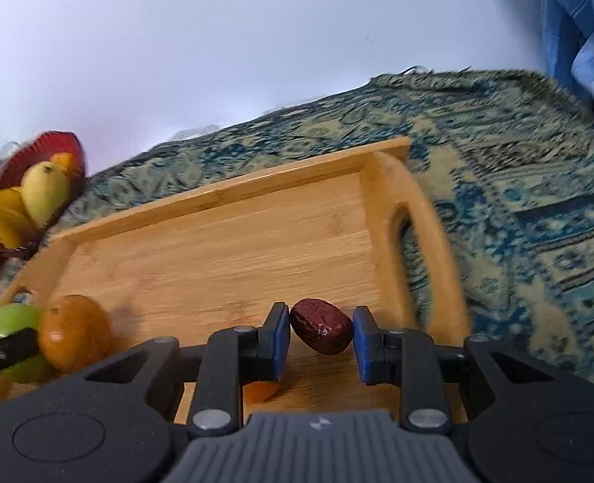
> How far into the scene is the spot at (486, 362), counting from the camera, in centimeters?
That's 7.4 cm.
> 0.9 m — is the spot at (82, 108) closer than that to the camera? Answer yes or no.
Yes.
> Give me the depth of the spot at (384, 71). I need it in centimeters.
Roughly 54.0 cm.
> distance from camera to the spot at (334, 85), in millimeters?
The depth is 560 mm.
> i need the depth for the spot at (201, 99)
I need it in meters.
Approximately 0.584 m.
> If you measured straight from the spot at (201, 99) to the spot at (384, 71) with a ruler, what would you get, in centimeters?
That's roughly 30.8 cm.
